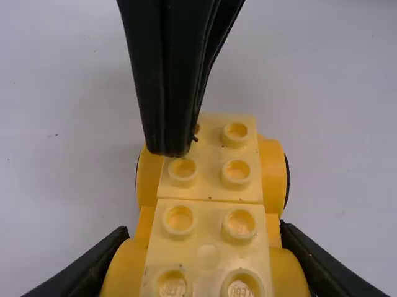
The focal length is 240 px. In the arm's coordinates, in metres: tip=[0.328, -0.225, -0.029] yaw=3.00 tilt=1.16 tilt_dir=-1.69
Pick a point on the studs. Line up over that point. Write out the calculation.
Studs: pixel (235, 172)
Going straight down, the gripper lands at: (205, 238)
Offset right in the picture ≈ 0.012 m
Offset up in the picture ≈ 0.010 m
Picture right, in the arm's axes = (cos(yaw), sin(yaw)) = (cos(3.00), sin(3.00)) = (-0.990, 0.141)
Picture up, in the arm's axes = (-sin(yaw), cos(yaw)) = (-0.141, -0.990)
Move = offset right × picture right + offset up × picture up = 0.012 × (-0.990, 0.141) + 0.010 × (-0.141, -0.990) = (-0.013, -0.008) m
Target = tip + move = (0.328, -0.225) + (-0.013, -0.008) = (0.315, -0.233) m
Length of the move = √((-0.013)² + (-0.008)²) = 0.015 m
Lined up before moving (within 0.02 m)? 0.015 < 0.02, so yes
